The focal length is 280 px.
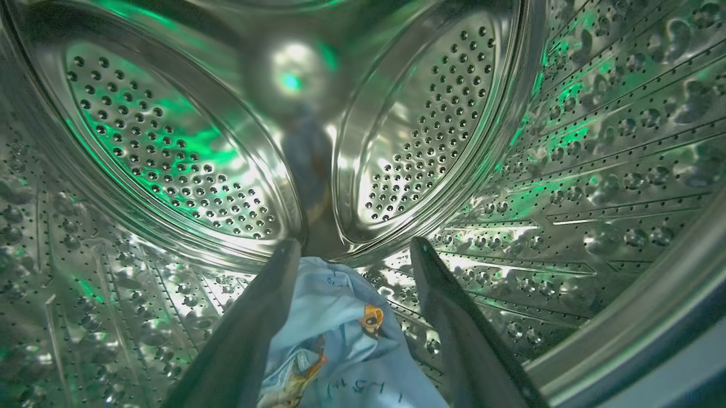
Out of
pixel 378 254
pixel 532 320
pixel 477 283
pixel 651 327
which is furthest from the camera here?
pixel 378 254

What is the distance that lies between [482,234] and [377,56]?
0.775ft

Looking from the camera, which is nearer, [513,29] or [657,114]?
[657,114]

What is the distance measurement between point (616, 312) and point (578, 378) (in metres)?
0.037

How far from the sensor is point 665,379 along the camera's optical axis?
0.103m

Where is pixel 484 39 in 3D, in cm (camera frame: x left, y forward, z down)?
(-13.1, 29.5, -17.1)

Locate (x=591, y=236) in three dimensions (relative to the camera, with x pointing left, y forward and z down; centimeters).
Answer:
(-19.2, 22.8, 3.2)

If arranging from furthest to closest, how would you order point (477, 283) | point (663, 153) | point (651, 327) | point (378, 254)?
point (378, 254) > point (477, 283) > point (663, 153) > point (651, 327)

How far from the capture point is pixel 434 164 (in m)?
0.366

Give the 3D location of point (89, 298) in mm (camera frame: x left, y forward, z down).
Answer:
(243, 239, 89)

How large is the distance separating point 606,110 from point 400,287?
290mm

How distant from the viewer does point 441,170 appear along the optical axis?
1.212 feet

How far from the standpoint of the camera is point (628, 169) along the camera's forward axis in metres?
0.208

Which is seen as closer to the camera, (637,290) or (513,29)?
(637,290)

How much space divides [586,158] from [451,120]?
147 mm

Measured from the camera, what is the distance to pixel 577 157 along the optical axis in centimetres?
25.4

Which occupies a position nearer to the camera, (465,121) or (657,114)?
(657,114)

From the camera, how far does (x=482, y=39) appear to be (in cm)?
29.5

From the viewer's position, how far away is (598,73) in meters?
0.234

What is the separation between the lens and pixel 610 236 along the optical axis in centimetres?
21.4

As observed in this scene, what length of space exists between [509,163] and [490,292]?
0.154 metres

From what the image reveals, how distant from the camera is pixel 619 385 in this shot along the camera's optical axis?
11.6 cm

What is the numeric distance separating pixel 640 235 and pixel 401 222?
24.8cm
